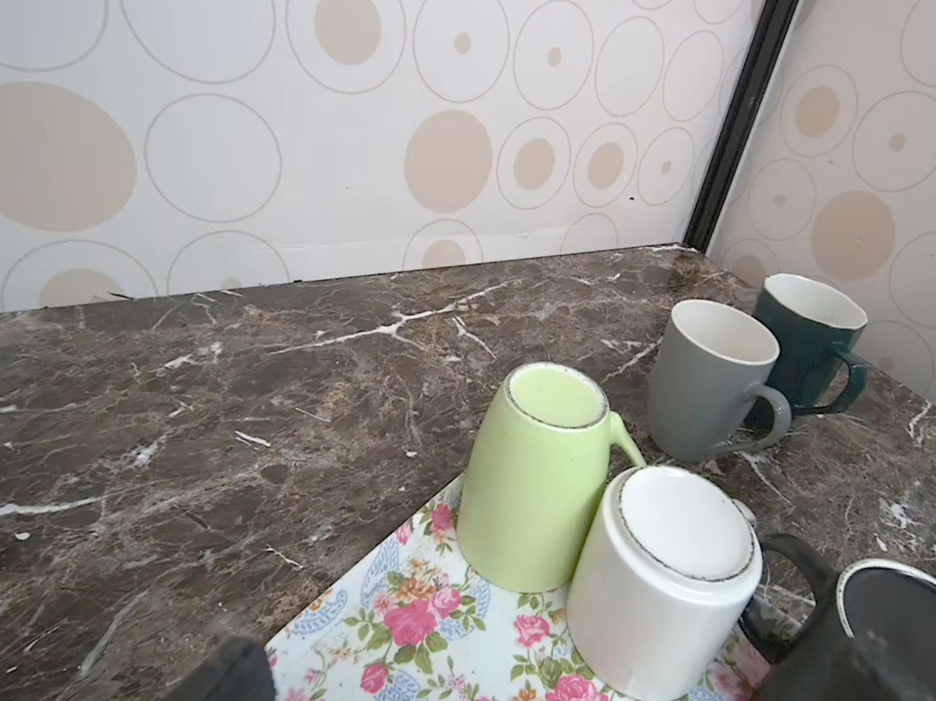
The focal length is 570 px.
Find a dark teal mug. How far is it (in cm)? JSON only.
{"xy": [809, 343], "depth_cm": 45.0}
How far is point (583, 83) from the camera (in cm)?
66.0
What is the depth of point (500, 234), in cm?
70.2
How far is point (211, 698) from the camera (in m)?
0.079
